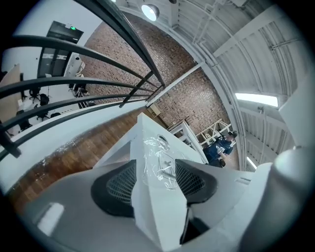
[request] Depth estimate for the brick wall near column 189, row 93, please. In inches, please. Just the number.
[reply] 92.8
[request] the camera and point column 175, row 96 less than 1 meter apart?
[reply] No
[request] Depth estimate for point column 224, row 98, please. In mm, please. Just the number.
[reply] 2107
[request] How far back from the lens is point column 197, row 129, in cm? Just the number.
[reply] 274.8
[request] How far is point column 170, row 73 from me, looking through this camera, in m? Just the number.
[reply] 2.214
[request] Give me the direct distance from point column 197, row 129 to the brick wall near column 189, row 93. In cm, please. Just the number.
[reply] 142.6
